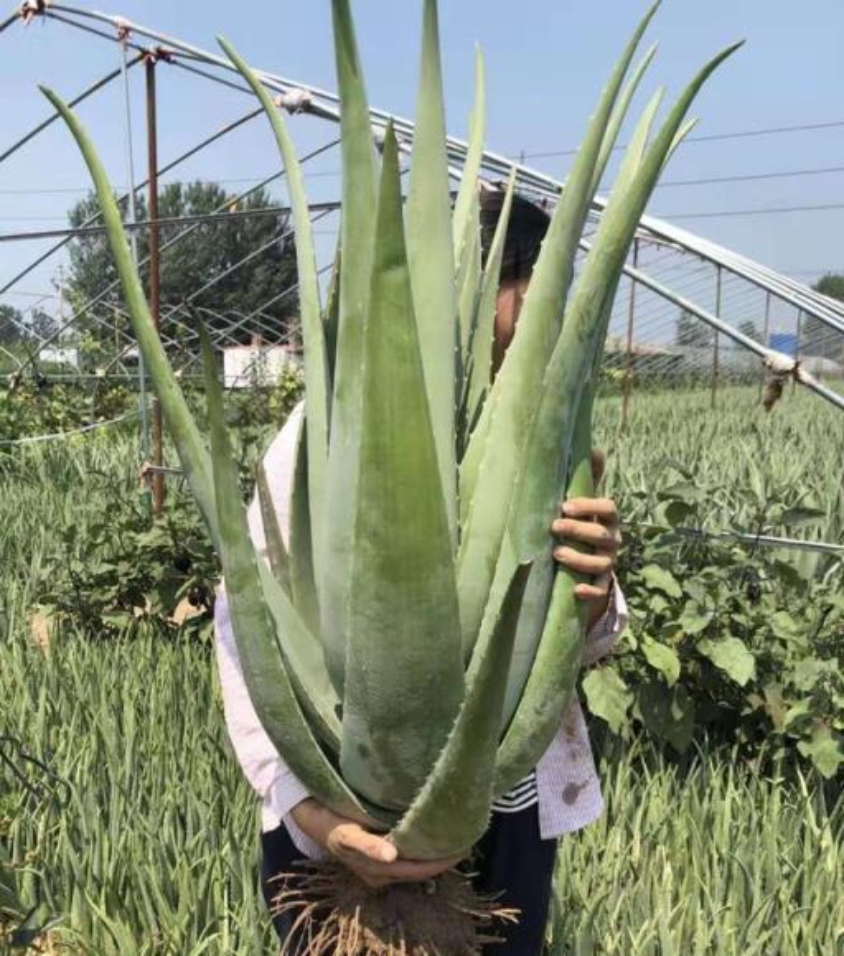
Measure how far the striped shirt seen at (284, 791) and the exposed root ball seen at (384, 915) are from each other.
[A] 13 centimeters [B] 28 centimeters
B
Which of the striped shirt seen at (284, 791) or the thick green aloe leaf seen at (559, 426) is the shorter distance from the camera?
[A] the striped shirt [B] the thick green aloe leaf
B
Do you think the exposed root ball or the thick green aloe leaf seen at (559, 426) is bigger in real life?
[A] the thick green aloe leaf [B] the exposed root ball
A
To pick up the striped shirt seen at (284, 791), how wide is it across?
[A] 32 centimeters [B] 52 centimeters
B
